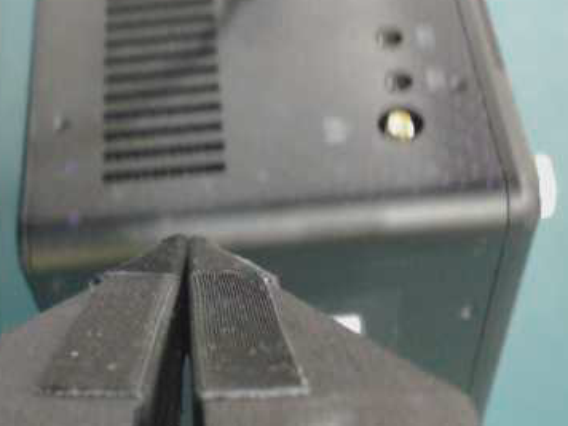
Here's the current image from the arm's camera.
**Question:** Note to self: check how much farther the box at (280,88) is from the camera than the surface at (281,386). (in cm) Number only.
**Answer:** 15.6

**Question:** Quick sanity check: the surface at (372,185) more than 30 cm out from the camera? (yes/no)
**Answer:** no

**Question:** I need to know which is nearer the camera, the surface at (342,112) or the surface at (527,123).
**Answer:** surface at (342,112)

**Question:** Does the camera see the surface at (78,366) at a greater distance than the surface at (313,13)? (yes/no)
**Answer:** no

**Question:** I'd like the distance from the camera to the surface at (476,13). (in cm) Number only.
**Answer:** 26.2

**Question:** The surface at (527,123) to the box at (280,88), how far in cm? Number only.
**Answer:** 27.9

